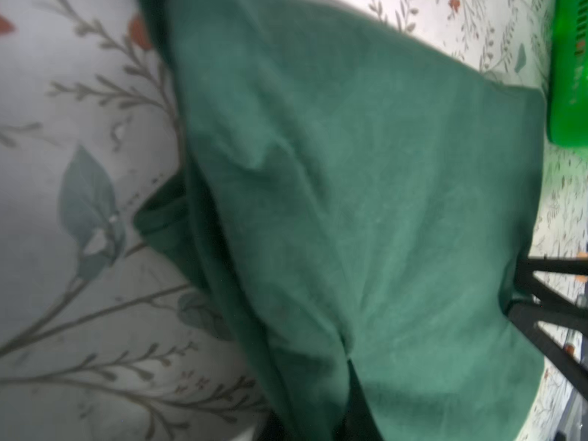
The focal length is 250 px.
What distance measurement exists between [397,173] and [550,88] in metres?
0.31

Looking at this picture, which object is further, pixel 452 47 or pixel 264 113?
pixel 452 47

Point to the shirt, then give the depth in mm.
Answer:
(366, 190), 82 mm

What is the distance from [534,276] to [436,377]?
0.11 metres

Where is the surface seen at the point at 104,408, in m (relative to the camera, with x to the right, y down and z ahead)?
(-0.048, 0.044, 0.068)

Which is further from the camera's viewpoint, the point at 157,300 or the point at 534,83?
the point at 534,83

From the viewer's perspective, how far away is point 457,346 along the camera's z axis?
12.3 cm

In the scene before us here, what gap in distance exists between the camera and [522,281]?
16.0 cm

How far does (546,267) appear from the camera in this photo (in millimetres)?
151

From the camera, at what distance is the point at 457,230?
0.370 ft

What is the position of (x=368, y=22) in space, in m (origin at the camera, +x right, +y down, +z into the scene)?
(0.029, -0.070, 0.092)

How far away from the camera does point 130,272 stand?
0.07 meters

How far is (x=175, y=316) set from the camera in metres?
0.07

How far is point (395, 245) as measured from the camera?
0.09 m

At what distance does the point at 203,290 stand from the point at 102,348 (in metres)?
0.03

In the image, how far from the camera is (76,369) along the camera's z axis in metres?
0.07

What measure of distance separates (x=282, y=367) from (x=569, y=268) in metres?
0.20

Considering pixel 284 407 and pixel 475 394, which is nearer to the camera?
pixel 284 407
